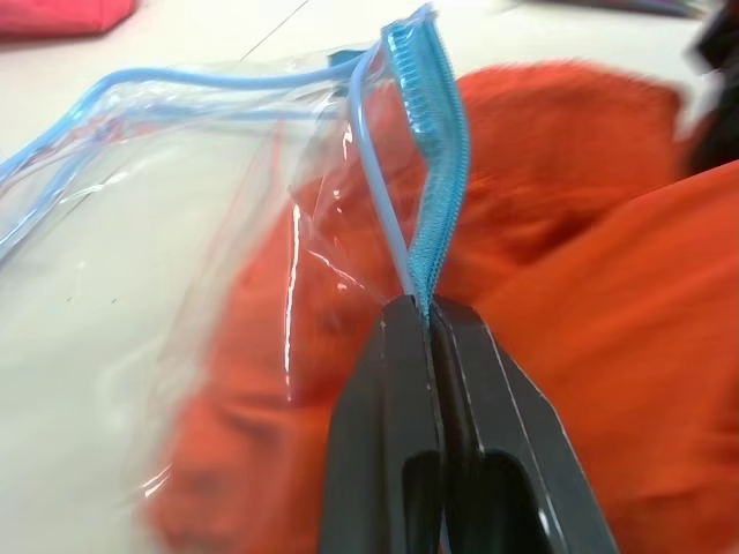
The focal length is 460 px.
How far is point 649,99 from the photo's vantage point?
0.421 feet

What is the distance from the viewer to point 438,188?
0.098m

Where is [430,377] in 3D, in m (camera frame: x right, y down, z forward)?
(0.009, 0.015, 0.066)

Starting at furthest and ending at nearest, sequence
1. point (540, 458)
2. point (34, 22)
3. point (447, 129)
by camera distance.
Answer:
point (34, 22), point (447, 129), point (540, 458)

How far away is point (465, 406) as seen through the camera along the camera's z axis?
0.205 feet

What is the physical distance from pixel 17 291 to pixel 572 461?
203 mm

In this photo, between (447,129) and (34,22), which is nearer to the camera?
(447,129)

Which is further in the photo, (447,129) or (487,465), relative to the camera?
(447,129)

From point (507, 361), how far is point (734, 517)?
0.048 metres

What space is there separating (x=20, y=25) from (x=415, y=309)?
375mm

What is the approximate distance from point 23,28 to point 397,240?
35.4 centimetres

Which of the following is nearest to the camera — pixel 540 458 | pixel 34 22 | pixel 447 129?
pixel 540 458

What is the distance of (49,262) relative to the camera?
0.186 meters

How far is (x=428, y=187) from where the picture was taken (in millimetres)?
101

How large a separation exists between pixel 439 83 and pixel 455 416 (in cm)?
8.1

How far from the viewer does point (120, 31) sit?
334 millimetres

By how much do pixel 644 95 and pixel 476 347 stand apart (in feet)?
0.346

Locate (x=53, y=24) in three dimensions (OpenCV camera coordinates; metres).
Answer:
(-0.216, -0.174, 0.307)

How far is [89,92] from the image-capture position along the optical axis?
271 mm

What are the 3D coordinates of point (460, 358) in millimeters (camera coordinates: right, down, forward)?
(14, 12, 69)

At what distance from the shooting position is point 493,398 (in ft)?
0.208

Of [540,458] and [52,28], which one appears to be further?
[52,28]

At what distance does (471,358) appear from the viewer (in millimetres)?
69
